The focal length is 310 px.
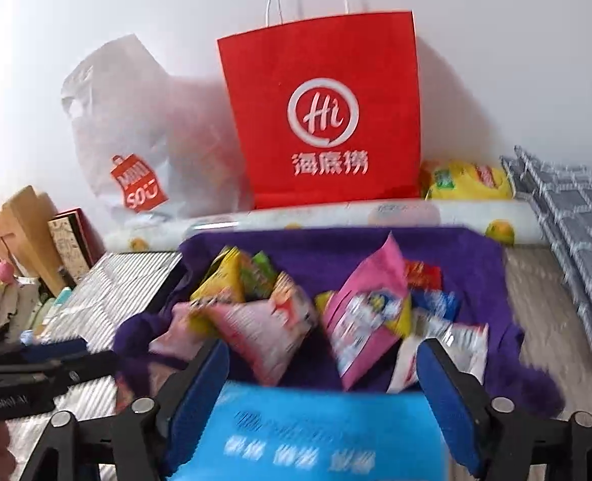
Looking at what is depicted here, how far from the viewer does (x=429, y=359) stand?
9.7cm

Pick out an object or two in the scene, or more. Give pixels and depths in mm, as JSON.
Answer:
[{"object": "blue packet", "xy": [317, 456], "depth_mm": 126}, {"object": "red paper bag", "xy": [328, 113], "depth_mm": 338}, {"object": "purple cloth-lined basket", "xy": [459, 254], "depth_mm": 292}, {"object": "yellow bag", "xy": [469, 181], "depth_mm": 372}, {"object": "rolled printed sheet", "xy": [378, 214], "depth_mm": 340}]

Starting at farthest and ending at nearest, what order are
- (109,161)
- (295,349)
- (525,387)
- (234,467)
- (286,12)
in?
(109,161)
(286,12)
(295,349)
(525,387)
(234,467)

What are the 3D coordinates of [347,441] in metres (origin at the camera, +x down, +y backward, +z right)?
(0.100, -0.130, 0.024)

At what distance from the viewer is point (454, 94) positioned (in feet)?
1.229

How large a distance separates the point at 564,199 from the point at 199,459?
408 millimetres

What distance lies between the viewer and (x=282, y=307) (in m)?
0.224

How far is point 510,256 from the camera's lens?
0.302m

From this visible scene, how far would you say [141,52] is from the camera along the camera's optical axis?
0.334 m

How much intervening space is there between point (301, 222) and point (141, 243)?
0.248 metres

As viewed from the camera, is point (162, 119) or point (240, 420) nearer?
point (240, 420)

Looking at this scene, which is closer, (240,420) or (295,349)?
(240,420)

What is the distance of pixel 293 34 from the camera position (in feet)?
0.952

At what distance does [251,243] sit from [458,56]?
0.385 meters

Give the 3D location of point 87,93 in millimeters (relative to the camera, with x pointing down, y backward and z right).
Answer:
(-192, -300, -270)

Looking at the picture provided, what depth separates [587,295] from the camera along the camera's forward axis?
19.0 cm

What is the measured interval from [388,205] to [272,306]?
19.3 centimetres

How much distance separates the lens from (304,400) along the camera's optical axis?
15.6 centimetres
